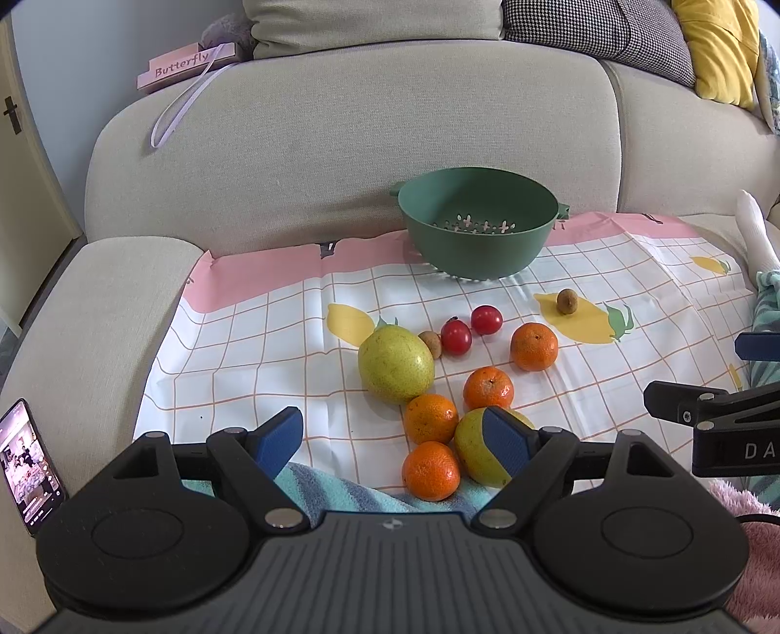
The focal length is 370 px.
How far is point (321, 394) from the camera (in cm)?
34.0
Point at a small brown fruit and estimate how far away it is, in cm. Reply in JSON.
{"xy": [567, 298], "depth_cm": 37.2}
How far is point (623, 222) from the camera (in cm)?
49.9
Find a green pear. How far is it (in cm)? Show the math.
Location: (394, 360)
Opposite edges: (365, 340), (425, 391)
Span in pixels = sqrt((425 - 365)^2 + (391 - 340)^2) = 79 px
Real span ≈ 6.9 cm
Depth = focal length * real span / span in pixels = 370 * 6.9 / 79 = 32.3 cm
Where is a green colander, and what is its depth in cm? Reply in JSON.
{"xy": [480, 223], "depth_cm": 51.4}
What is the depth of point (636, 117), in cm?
48.8
